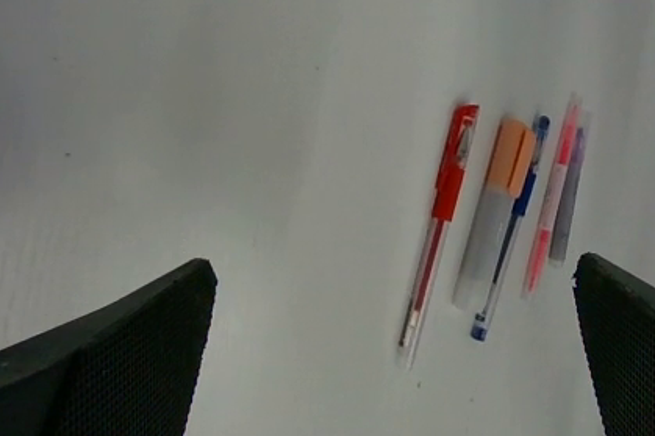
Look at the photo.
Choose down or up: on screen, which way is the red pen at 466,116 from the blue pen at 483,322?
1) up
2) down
1)
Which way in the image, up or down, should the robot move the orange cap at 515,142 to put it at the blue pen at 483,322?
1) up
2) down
2)
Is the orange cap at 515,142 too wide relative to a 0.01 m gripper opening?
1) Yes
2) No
1)
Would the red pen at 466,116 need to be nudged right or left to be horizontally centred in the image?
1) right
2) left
2)
